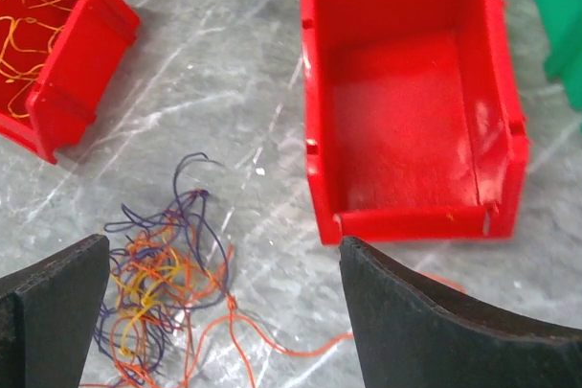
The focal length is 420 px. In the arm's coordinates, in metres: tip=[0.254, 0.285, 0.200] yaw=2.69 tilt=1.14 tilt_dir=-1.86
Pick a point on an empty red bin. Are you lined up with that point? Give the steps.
Empty red bin: pixel (409, 107)
Going straight down, the gripper lands at: (313, 270)
Error right in the image ≈ 0.081 m
Error up in the image ≈ 0.122 m
Image right, in the arm's axes = (cos(yaw), sin(yaw)) = (cos(2.69), sin(2.69)) = (-0.900, 0.436)
Image up, in the arm's axes = (-sin(yaw), cos(yaw)) = (-0.436, -0.900)
Move = error right × image right + error up × image up = 0.081 × (-0.900, 0.436) + 0.122 × (-0.436, -0.900) = (-0.126, -0.074) m
New position = tip + move = (0.254, 0.285) + (-0.126, -0.074) = (0.128, 0.211) m
Length of the move = √((-0.126)² + (-0.074)²) = 0.146 m
Lined up (within 0.02 m)? 0.146 ≥ 0.02, so no
